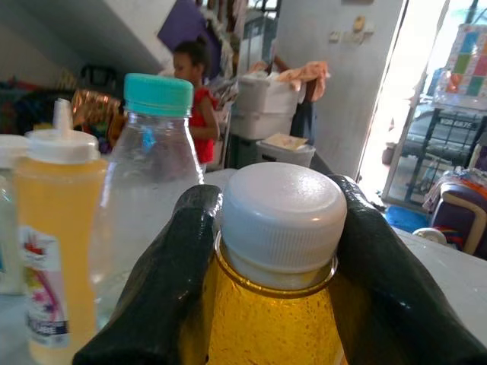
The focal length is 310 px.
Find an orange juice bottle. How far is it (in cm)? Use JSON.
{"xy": [284, 211], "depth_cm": 6.2}
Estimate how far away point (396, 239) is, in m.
0.07
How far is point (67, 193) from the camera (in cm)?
17.4
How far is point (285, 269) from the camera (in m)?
0.06
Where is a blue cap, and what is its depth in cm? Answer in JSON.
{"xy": [151, 94], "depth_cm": 14.3}
